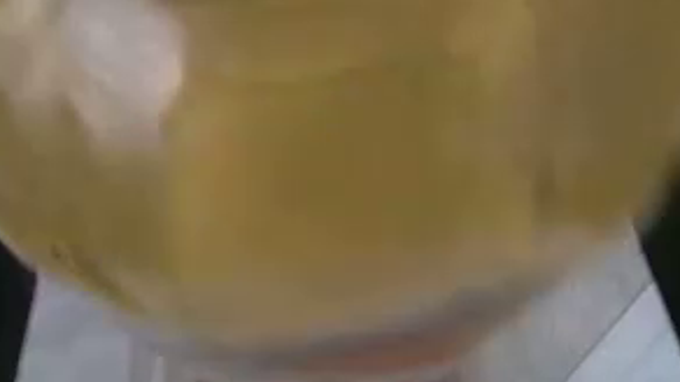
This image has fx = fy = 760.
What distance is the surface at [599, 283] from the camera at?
Approximately 175 millimetres
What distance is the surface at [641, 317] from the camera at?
Approximately 171 millimetres
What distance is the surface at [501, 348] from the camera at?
Approximately 170 millimetres
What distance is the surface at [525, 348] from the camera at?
Approximately 170 millimetres
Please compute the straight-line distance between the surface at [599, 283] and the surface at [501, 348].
Approximately 27 millimetres
